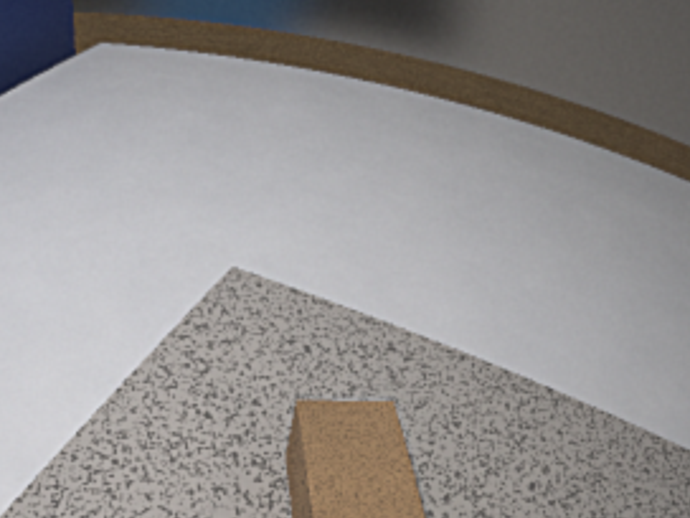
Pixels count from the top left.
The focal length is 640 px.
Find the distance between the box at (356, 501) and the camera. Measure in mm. 227
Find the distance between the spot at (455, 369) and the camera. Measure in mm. 362
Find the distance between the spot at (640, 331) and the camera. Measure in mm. 439
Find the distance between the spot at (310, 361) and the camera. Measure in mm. 344
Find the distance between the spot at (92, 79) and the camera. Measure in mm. 682
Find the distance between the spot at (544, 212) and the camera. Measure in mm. 564
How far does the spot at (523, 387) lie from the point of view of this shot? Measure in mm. 361
